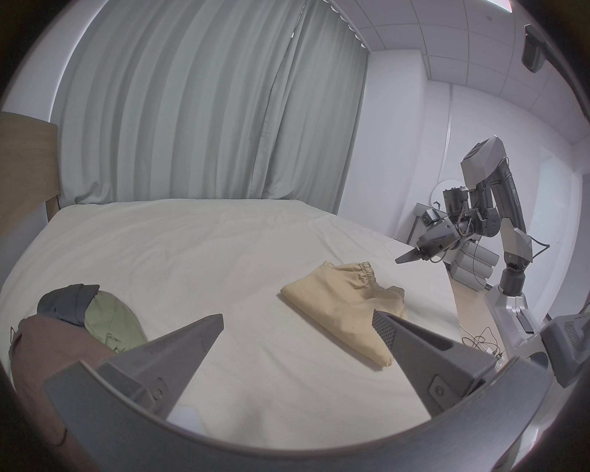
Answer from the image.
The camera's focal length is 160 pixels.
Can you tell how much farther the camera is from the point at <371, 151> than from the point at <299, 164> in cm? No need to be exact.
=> Depth difference is 38 centimetres.
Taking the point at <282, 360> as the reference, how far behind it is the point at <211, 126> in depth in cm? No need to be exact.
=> Close to 65 centimetres.
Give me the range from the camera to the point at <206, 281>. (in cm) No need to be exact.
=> Roughly 32 centimetres from the viewpoint.
